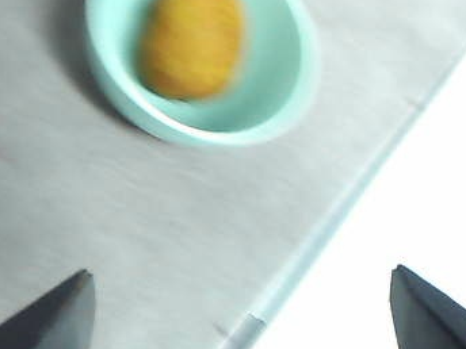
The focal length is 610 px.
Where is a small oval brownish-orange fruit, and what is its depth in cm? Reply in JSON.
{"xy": [194, 38], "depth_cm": 31.6}
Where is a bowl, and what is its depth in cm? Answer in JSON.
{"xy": [271, 89], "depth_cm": 33.9}
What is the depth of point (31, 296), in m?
0.281
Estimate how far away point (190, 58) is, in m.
0.316
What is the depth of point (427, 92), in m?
0.451
